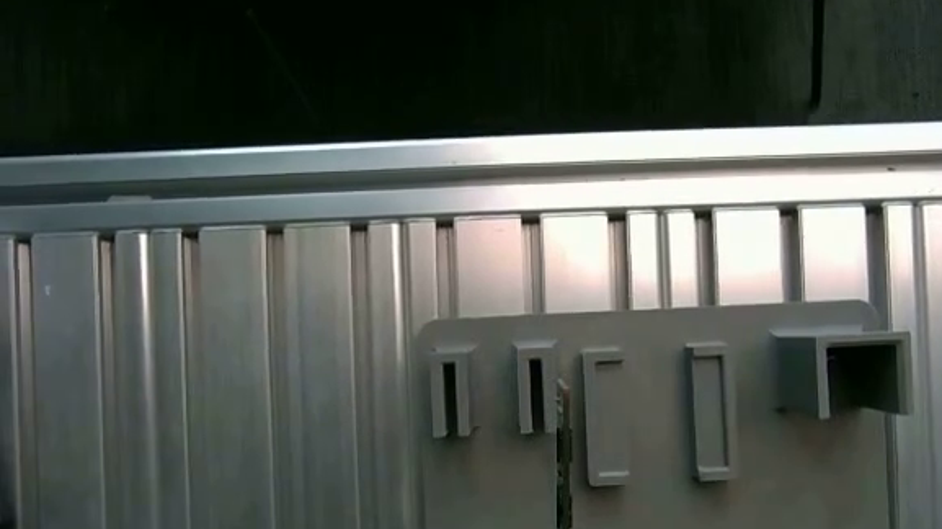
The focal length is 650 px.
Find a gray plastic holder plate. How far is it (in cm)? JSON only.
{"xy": [696, 477], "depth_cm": 28.6}
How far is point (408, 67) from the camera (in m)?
1.108
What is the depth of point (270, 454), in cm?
29.6
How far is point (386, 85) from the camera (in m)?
1.108
